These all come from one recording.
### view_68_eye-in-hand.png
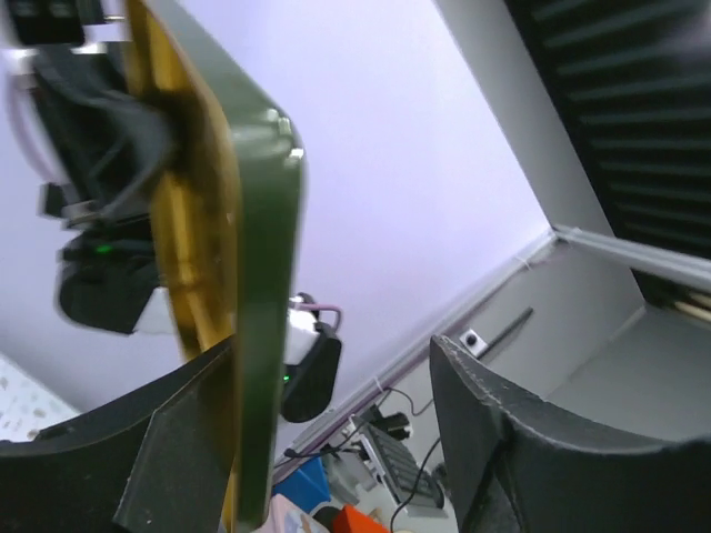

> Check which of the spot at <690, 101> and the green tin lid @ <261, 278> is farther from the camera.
the spot at <690, 101>
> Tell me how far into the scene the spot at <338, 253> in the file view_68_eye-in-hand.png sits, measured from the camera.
about 826 millimeters
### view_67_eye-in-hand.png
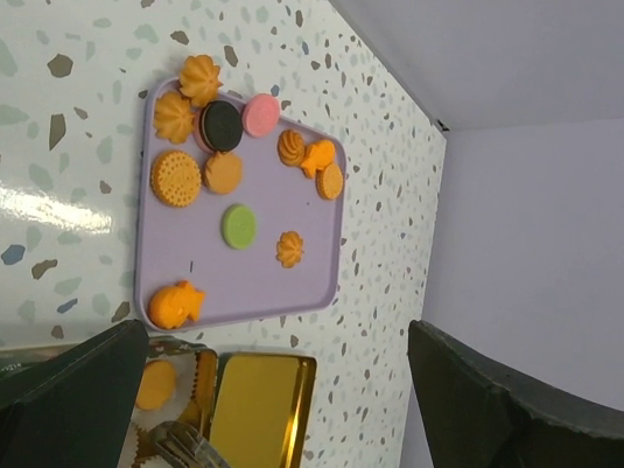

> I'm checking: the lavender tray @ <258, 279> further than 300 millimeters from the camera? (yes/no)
yes
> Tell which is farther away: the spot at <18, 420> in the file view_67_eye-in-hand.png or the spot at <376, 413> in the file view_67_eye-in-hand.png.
the spot at <376, 413> in the file view_67_eye-in-hand.png
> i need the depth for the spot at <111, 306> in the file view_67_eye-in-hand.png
about 357 millimeters
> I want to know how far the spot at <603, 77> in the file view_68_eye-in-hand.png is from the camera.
about 2395 millimeters
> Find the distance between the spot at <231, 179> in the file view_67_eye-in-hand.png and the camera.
about 433 millimeters
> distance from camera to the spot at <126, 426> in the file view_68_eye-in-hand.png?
about 72 millimeters
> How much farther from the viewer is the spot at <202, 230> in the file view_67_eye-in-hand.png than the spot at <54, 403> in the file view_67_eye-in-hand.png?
about 338 millimeters
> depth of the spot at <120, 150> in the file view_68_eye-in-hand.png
about 222 millimeters
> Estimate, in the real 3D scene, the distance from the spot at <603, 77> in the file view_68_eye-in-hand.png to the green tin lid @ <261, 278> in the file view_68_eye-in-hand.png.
about 2894 millimeters
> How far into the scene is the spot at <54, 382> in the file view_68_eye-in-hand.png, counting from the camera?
about 739 millimeters
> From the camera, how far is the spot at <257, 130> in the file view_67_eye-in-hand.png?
about 467 millimeters
